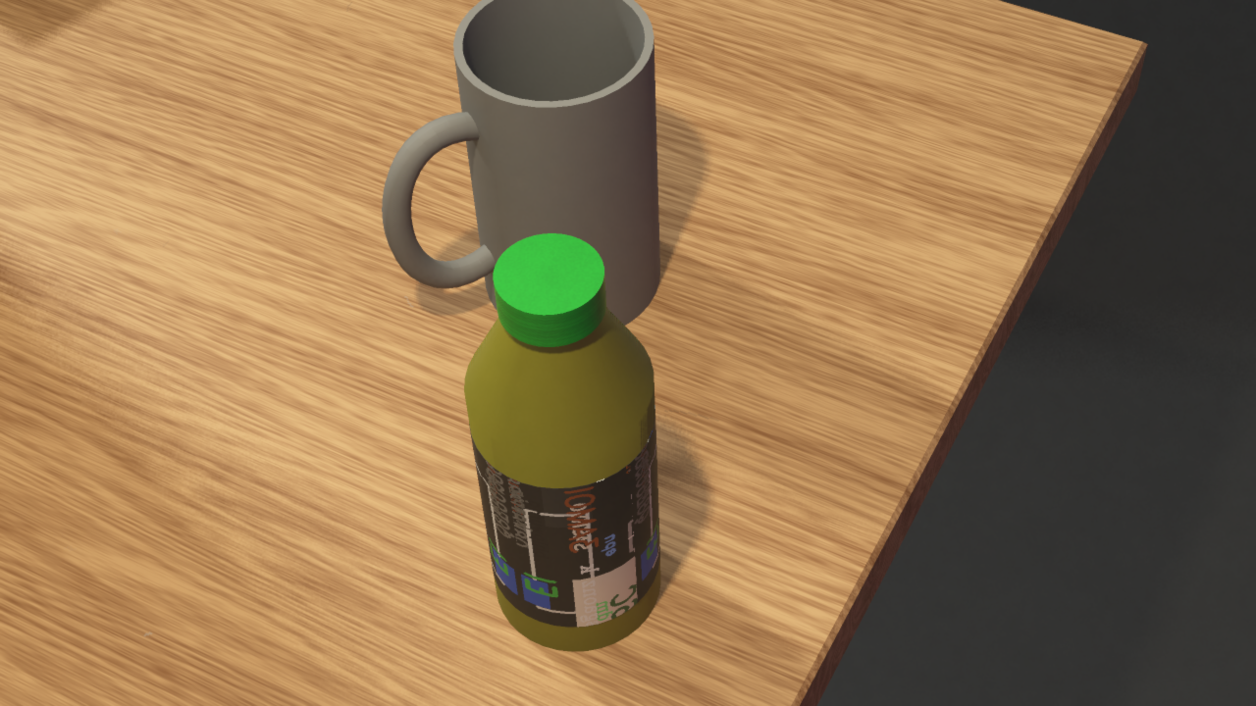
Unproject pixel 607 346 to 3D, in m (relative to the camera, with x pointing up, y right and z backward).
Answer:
(0.002, -0.006, -0.498)

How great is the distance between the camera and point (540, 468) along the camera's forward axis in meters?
0.507

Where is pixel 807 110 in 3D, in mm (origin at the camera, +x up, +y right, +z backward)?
(100, 74, -744)

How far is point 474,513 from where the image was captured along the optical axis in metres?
0.618

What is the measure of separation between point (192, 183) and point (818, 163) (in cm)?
25.2

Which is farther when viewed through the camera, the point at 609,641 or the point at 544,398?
the point at 609,641

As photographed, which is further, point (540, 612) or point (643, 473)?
point (540, 612)

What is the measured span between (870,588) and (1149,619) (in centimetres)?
107.3

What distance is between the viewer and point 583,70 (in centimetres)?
65.0

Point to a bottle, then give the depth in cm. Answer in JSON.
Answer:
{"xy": [565, 450], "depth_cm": 50.1}

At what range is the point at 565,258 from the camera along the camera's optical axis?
489mm

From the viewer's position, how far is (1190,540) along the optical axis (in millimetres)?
1656

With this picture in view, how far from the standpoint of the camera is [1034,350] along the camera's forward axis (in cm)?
181.0

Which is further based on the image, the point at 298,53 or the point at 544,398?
the point at 298,53

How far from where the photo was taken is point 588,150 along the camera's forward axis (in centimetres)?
59.7

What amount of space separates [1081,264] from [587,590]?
1.425 meters

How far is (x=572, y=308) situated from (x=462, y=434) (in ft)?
0.570

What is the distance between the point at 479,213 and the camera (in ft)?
2.115
